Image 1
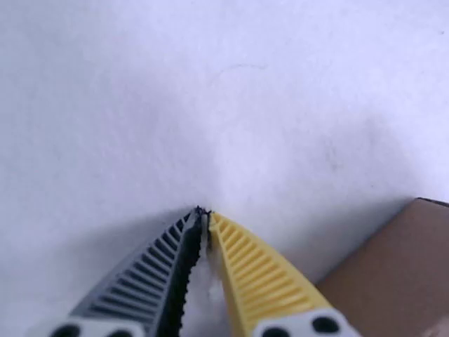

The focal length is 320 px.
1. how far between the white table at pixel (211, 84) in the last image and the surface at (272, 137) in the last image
about 3.5 cm
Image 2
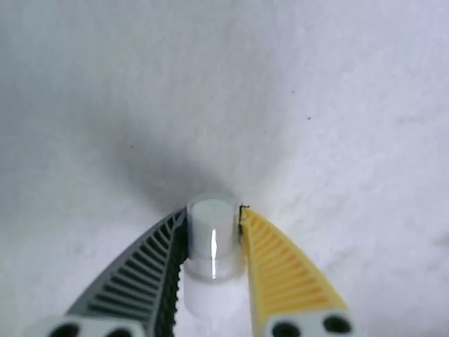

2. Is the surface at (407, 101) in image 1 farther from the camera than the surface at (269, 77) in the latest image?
yes
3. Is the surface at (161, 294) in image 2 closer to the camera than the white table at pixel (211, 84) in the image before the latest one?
yes
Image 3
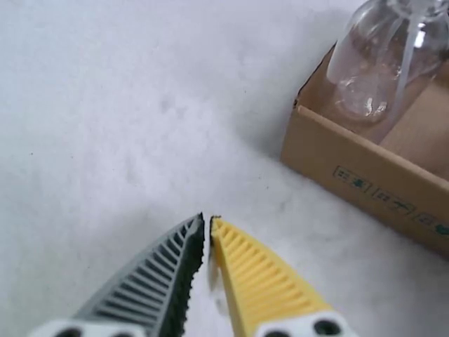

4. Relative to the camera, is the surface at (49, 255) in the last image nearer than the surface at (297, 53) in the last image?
yes
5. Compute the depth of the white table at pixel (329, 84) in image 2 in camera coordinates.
about 12.0 cm
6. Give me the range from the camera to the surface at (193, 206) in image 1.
about 13.8 cm
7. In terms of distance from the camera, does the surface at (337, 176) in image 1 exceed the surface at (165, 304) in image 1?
yes
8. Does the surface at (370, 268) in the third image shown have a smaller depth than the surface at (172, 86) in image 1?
no
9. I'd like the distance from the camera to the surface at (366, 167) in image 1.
about 14.6 cm
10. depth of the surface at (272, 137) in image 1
about 13.9 cm
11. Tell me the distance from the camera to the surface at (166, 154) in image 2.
about 12.0 cm
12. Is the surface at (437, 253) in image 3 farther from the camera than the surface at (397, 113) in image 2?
yes
